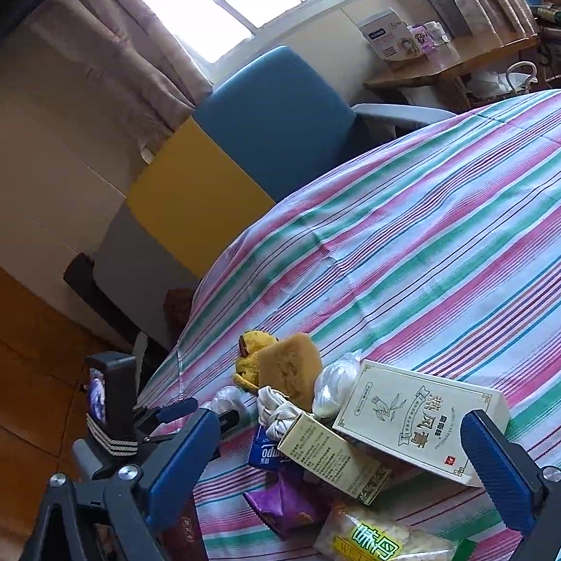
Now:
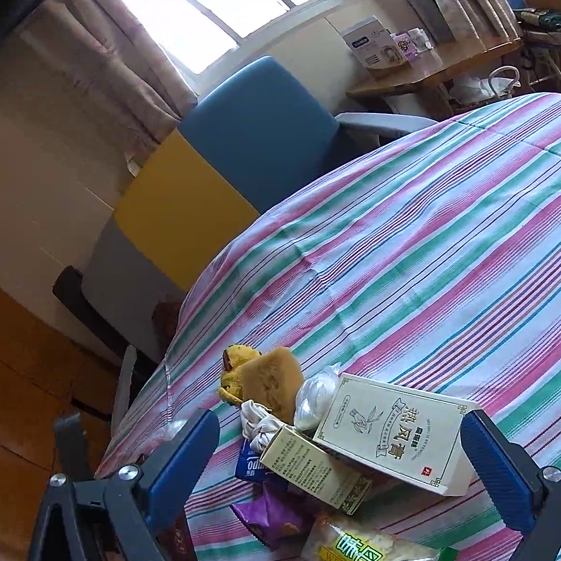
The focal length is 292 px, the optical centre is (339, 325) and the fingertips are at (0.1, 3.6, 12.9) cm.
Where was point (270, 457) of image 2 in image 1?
[288, 445]
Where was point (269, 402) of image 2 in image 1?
[287, 388]
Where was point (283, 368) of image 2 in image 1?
[302, 355]
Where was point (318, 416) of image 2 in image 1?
[339, 402]
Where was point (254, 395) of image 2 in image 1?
[271, 382]
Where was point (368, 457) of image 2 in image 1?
[390, 445]
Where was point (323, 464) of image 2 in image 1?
[342, 452]
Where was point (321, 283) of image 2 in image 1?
[339, 270]
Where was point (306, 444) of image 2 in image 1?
[326, 431]
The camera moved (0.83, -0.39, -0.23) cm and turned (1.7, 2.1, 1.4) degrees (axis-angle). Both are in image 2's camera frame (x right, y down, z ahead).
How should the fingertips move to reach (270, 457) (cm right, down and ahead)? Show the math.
Match in image 1: (288, 445)
Lens distortion: too large to triangulate
Depth by eye ≈ 17.0 cm
Right of the camera ≈ -4.5 cm
Down from the camera ≈ 8.5 cm
From the fingertips = (right, down, depth) - fingertips = (-4.5, 8.5, 17.0) - (0.1, 3.6, 12.9) = (-4.6, 4.9, 4.1) cm
Between the fingers? no
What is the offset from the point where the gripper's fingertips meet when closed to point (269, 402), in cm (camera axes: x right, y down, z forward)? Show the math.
Match in image 1: (287, 388)
Lens distortion: small
Corrected for the turn = (287, 388) rotated by (-1.7, -2.1, -1.4) degrees = (277, 399)
Shift in x = 277 - 269 = 8 px, too small to triangulate
Depth by eye ≈ 23.7 cm
Right of the camera ≈ -6.0 cm
Down from the camera ≈ 6.6 cm
From the fingertips = (right, down, depth) - fingertips = (-6.0, 6.6, 23.7) - (0.1, 3.6, 12.9) = (-6.1, 3.0, 10.8) cm
Between the fingers? no
